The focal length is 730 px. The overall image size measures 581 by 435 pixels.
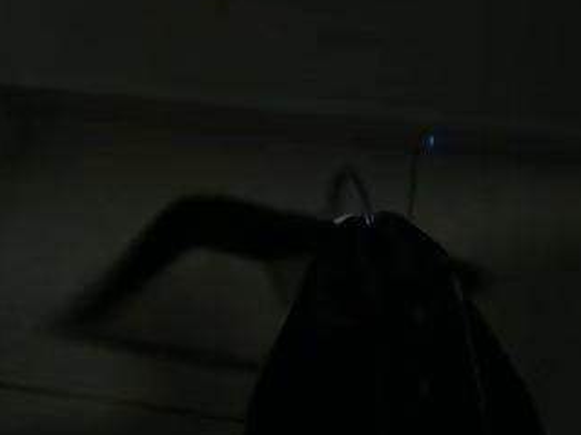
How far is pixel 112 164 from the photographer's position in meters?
0.744

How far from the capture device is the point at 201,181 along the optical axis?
0.733m

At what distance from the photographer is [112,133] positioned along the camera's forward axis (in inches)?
29.45

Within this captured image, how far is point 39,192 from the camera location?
743 mm

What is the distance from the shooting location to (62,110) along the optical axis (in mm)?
739

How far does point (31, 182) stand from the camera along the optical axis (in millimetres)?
744
